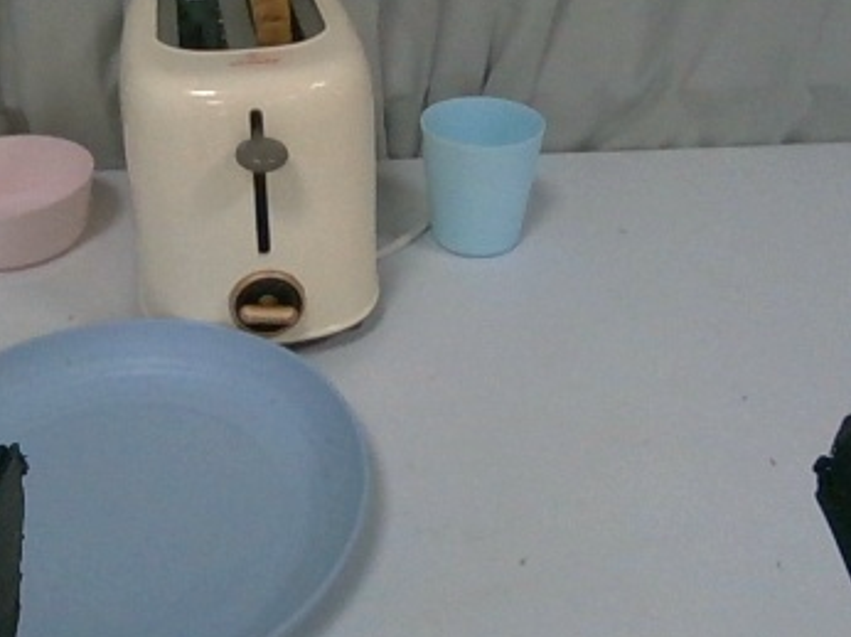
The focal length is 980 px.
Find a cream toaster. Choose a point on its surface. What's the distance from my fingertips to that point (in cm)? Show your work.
Where the fingertips would meet: pixel (382, 451), depth ≈ 10.0 cm
Cream toaster: pixel (247, 131), depth ≈ 47.1 cm
Forward = object depth − fingertip depth = 47.1 − 10.0 = 37.1 cm
Right of the fingertips ≈ -3.6 cm
Down from the fingertips ≈ -7.0 cm
Distance = √(forward² + right² + down²) = √(37.1² + (-3.6)² + (-7.0)²) = 37.9 cm
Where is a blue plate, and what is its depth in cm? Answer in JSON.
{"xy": [197, 478], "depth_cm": 46.0}
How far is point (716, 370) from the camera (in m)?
0.53
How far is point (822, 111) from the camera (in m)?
0.75
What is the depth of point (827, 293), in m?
0.59
